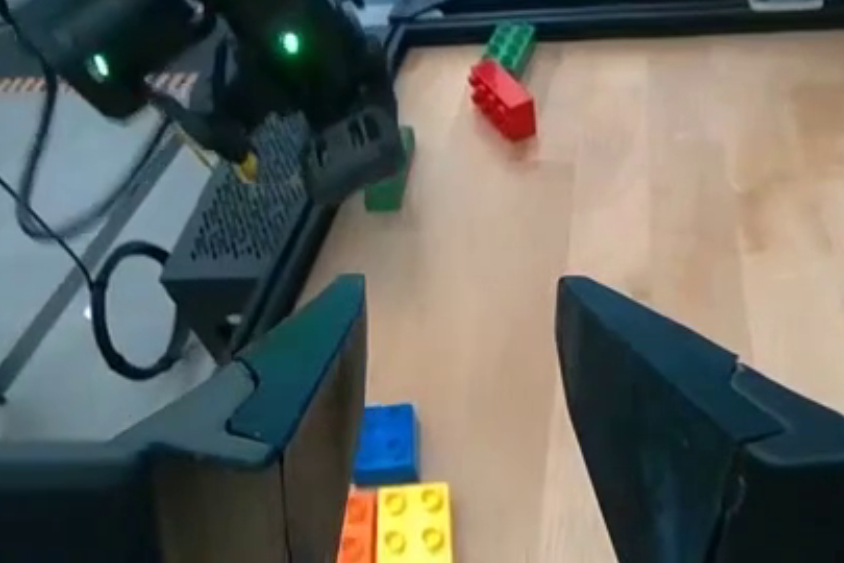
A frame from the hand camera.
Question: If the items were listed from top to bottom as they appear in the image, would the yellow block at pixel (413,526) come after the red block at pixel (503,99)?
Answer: yes

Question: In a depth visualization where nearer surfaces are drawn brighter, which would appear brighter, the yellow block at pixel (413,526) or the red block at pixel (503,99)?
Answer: the yellow block

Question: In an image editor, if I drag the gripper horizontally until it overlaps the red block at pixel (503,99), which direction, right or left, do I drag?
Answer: right

